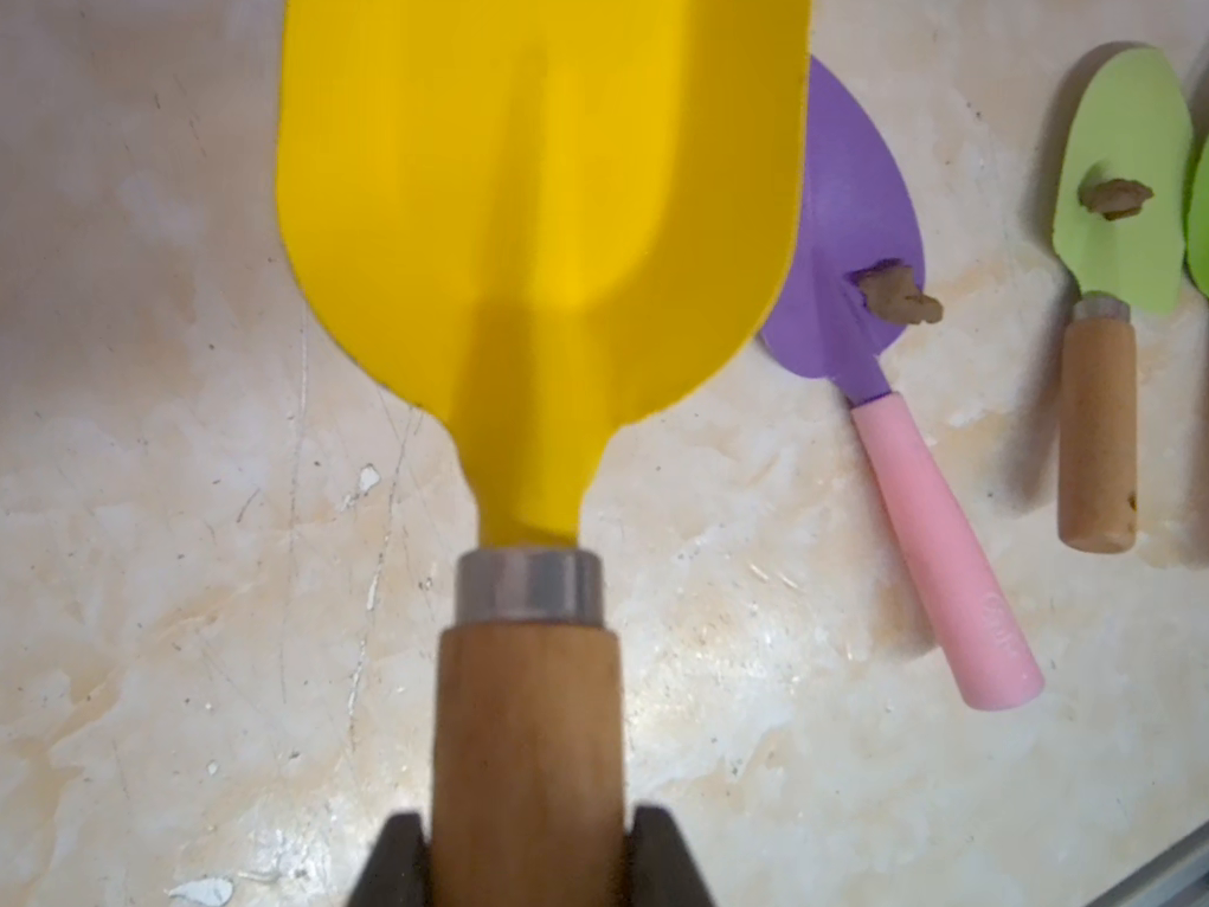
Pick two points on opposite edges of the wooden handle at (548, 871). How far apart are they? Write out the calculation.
Real size ~ 2.0 cm
Endpoints: (430, 871), (624, 871)
Apparent size = 624 - 430 = 194 px
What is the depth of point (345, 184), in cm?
10.0
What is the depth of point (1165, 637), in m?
0.326
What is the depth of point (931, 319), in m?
0.285
